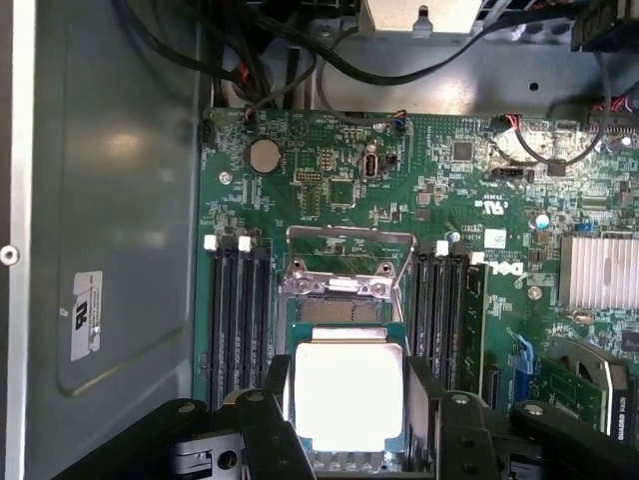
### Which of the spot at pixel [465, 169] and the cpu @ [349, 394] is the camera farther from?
spot at pixel [465, 169]

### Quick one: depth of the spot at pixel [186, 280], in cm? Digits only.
24.1

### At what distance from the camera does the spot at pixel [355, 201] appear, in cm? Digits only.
24.6

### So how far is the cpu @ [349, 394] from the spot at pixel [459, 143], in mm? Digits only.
175

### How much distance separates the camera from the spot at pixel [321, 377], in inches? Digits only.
5.3

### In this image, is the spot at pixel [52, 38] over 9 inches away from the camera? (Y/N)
N

